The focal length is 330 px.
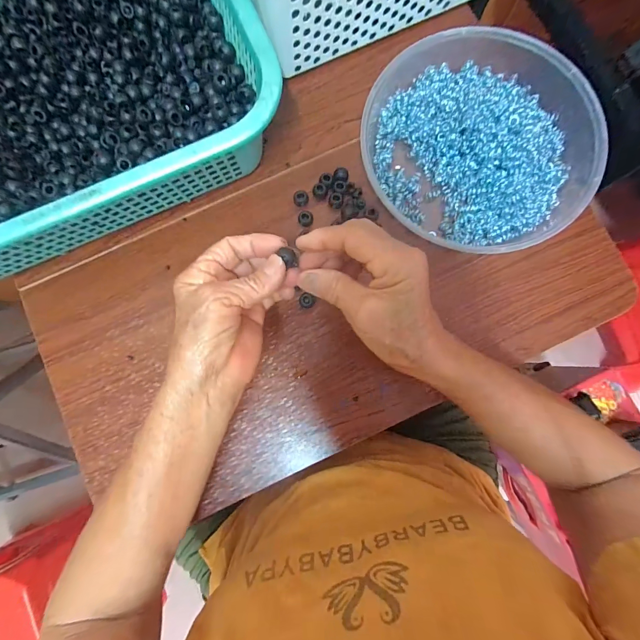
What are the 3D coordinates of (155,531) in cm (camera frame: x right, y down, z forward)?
(-11.4, 14.6, 22.5)

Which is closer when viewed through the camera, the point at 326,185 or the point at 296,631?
the point at 296,631

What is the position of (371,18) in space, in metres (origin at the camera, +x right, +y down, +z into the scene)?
(0.053, -0.309, 0.333)

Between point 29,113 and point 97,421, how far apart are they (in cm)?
32.0

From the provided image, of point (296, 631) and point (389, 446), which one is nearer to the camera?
point (296, 631)

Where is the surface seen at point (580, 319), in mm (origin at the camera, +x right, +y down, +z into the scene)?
(261, -1, 326)

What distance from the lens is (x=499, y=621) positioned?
0.18 meters

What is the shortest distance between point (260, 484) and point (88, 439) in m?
0.17

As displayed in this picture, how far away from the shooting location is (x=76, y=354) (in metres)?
0.33

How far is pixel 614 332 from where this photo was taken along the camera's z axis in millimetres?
789

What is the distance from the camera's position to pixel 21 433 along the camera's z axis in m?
0.63

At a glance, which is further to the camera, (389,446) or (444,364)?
(389,446)

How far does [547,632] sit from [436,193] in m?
0.34

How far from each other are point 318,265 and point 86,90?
31.7 cm

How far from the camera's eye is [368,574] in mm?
212

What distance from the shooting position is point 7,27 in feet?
1.02

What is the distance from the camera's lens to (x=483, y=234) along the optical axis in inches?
12.70

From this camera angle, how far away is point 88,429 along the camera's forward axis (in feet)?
1.03

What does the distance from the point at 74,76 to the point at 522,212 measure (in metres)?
0.46

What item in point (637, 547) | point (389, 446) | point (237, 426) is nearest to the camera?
point (637, 547)

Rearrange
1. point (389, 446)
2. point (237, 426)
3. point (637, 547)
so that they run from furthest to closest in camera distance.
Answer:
1. point (389, 446)
2. point (237, 426)
3. point (637, 547)

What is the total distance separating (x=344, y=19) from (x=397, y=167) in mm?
147

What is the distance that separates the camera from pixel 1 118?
0.32 m
